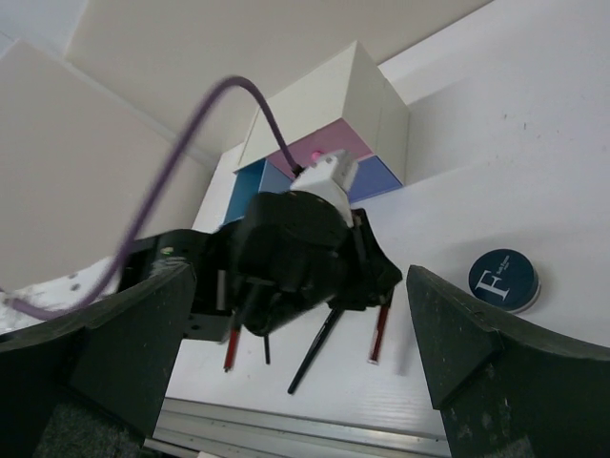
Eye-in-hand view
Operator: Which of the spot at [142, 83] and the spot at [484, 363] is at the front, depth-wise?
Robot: The spot at [484, 363].
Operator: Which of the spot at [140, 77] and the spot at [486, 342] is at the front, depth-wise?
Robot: The spot at [486, 342].
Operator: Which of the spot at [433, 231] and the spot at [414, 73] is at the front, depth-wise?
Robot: The spot at [433, 231].
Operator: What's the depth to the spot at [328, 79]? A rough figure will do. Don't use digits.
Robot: Fifty-six centimetres.
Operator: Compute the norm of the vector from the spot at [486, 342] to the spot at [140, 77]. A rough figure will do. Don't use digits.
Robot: One hundred nine centimetres.
